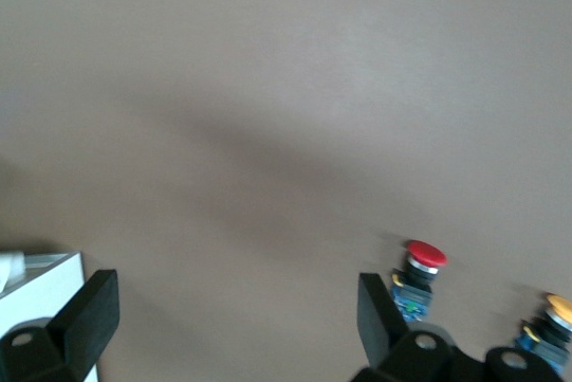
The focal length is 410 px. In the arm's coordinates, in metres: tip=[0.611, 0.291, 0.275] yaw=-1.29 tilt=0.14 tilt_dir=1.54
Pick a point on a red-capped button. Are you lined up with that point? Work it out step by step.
Red-capped button: pixel (420, 275)
Where the gripper would land: (290, 170)
Error right in the picture ≈ 0.129 m
Error up in the picture ≈ -0.101 m
Picture right, in the arm's axes = (cos(yaw), sin(yaw)) = (cos(-1.29), sin(-1.29)) = (0.277, -0.961)
Picture up, in the arm's axes = (-sin(yaw), cos(yaw)) = (0.961, 0.277)
Move = error right · picture right + error up · picture up = 0.129 · (0.277, -0.961) + (-0.101) · (0.961, 0.277) = (-0.061, -0.152) m
New position = tip + move = (0.611, 0.291) + (-0.061, -0.152) = (0.550, 0.139) m
Length of the move = √((-0.061)² + (-0.152)²) = 0.164 m
Lined up (within 0.02 m)? 0.164 ≥ 0.02, so no
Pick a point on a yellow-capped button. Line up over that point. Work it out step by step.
Yellow-capped button: pixel (561, 324)
Where the gripper would land: (290, 170)
Error right in the picture ≈ 0.264 m
Error up in the picture ≈ -0.147 m
Picture right, in the arm's axes = (cos(yaw), sin(yaw)) = (cos(-1.29), sin(-1.29)) = (0.277, -0.961)
Picture up, in the arm's axes = (-sin(yaw), cos(yaw)) = (0.961, 0.277)
Move = error right · picture right + error up · picture up = 0.264 · (0.277, -0.961) + (-0.147) · (0.961, 0.277) = (-0.068, -0.294) m
New position = tip + move = (0.611, 0.291) + (-0.068, -0.294) = (0.543, -0.003) m
Length of the move = √((-0.068)² + (-0.294)²) = 0.302 m
Already lined up (within 0.02 m)? 0.302 ≥ 0.02, so no
